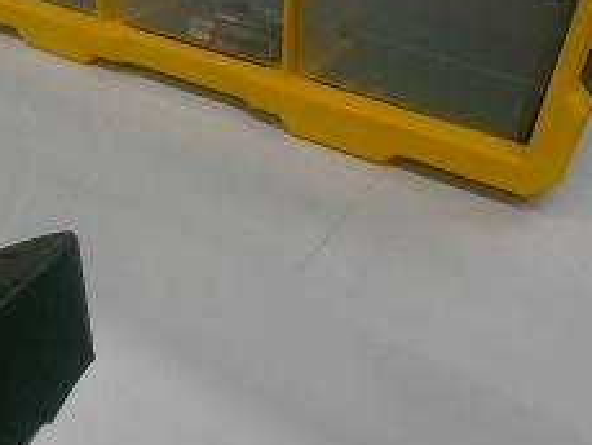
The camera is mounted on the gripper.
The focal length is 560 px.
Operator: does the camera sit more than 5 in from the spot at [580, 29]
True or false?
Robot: true
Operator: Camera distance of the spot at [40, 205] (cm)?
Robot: about 23.2 cm
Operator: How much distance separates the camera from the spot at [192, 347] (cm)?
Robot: about 18.1 cm
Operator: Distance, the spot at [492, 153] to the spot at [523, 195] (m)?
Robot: about 0.022 m
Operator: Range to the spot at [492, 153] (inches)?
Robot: about 9.2 in
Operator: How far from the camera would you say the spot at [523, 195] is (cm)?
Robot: about 23.6 cm
